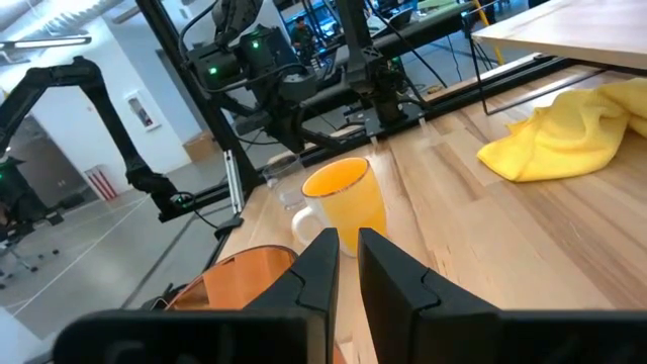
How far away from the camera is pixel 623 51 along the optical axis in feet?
0.825

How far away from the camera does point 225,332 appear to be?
0.036m

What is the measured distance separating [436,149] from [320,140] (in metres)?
0.264

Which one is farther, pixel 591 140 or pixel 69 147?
pixel 69 147

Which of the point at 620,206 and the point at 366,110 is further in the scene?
the point at 366,110

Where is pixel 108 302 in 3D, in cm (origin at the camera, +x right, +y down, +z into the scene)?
(-156.0, 87.6, 240.1)

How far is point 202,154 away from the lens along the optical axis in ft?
16.343

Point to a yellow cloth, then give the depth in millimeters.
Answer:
(566, 142), 398 millimeters

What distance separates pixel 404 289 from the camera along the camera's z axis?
2.65 inches

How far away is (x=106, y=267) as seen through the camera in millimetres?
3034

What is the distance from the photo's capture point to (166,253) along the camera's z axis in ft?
8.998

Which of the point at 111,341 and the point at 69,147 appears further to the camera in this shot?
the point at 69,147

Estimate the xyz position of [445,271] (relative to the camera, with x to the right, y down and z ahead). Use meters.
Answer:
(0.125, 0.088, 0.330)

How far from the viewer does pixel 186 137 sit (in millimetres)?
5050

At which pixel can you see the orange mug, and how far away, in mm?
(344, 202), 356 mm

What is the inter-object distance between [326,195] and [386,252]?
0.269 meters

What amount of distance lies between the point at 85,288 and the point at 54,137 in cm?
297.8

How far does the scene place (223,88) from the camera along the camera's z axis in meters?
0.518

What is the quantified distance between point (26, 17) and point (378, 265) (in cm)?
537.8
